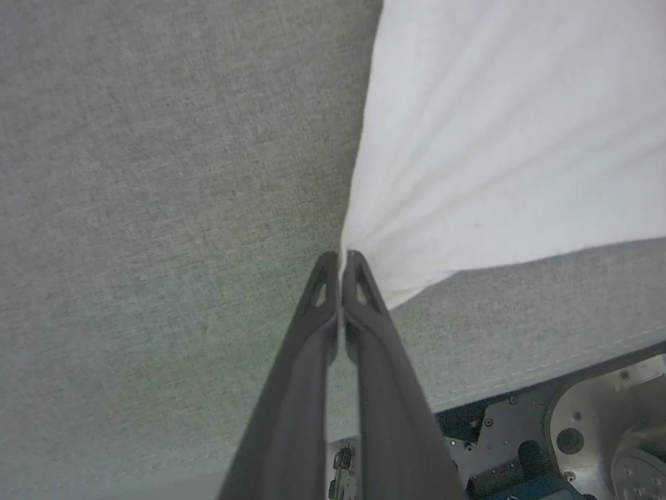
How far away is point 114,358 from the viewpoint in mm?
122

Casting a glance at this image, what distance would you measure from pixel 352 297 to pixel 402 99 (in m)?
0.07

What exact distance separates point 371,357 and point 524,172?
0.09 m

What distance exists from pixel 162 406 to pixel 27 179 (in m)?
0.10

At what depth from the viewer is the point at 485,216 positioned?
115mm

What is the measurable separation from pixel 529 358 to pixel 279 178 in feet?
0.39

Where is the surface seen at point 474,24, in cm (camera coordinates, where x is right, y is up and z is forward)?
(4.5, 7.1, 10.3)

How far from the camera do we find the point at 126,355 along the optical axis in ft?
0.40

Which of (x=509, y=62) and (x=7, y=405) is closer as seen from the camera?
(x=509, y=62)

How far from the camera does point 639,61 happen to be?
109 mm

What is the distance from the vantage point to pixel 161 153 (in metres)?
0.11

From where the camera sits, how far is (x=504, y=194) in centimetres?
11.4

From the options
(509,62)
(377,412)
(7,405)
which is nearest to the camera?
(377,412)

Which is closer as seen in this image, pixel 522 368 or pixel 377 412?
pixel 377 412

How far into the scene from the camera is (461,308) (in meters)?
0.12

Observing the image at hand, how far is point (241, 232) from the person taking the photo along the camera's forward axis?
0.379 ft

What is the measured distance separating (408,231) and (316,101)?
53mm

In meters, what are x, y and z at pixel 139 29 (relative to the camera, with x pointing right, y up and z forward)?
(-0.064, 0.073, 0.106)

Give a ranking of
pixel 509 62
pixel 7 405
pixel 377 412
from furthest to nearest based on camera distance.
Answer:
pixel 7 405 → pixel 509 62 → pixel 377 412

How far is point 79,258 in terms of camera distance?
4.59 inches

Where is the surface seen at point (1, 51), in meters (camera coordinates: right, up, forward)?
(-0.117, 0.070, 0.109)

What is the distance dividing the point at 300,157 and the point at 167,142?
4.5 cm

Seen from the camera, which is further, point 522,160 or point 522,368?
point 522,368
